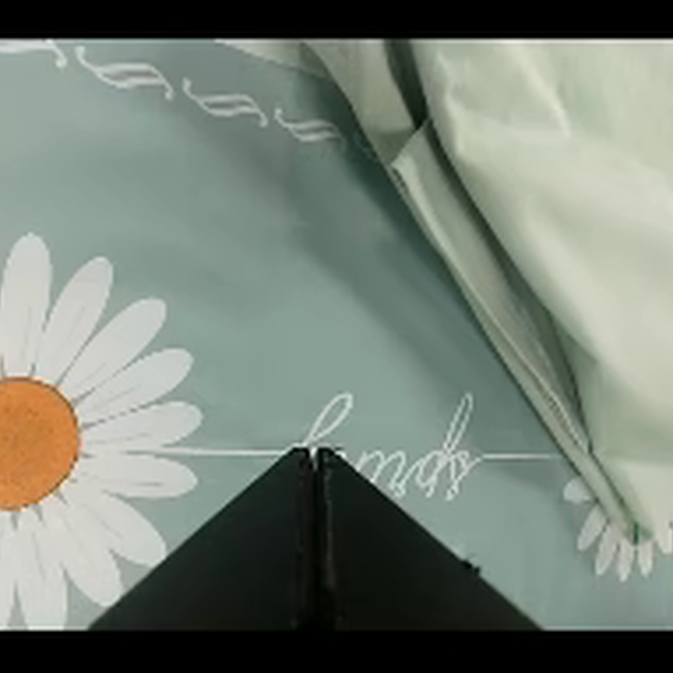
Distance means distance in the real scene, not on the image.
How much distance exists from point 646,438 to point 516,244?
0.131 meters

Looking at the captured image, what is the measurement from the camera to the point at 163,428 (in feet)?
0.884

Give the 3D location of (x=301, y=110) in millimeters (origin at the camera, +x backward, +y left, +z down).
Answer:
(-295, 12, -78)

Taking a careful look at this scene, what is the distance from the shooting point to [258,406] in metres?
0.290

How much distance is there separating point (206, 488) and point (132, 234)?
86mm

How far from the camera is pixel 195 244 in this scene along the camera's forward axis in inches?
10.75

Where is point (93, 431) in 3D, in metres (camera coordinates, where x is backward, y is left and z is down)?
(-0.255, 0.074, 0.029)

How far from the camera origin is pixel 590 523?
405mm

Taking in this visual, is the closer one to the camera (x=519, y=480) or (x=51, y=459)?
(x=51, y=459)

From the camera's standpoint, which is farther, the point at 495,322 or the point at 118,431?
the point at 495,322

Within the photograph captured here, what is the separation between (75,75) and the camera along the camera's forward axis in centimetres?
24.7

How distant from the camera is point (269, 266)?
29.0 centimetres

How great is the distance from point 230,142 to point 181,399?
0.086 meters

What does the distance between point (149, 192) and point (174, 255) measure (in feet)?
0.069

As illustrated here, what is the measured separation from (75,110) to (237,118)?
5.5cm

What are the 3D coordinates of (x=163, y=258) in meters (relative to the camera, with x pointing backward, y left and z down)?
(-0.267, 0.054, -0.024)

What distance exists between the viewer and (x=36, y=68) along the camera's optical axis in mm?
240

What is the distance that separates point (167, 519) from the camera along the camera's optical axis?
0.890 ft

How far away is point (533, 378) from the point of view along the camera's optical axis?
0.375 metres

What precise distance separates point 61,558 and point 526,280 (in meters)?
0.221
